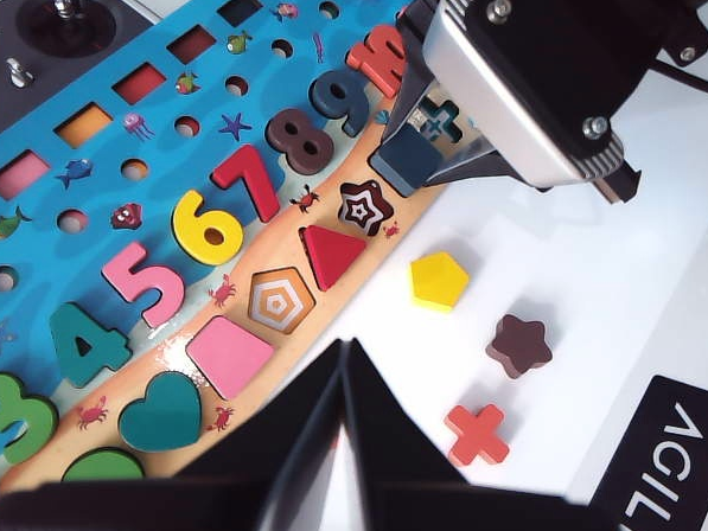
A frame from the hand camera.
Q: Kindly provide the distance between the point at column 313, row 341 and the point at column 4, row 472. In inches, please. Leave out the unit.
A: 5.8
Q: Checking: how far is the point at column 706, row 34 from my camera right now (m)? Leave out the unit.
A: 0.187
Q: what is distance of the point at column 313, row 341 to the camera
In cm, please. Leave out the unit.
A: 29.5
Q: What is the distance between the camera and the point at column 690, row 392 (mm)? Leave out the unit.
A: 301
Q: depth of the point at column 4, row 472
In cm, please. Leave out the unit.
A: 23.3
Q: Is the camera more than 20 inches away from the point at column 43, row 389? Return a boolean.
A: false
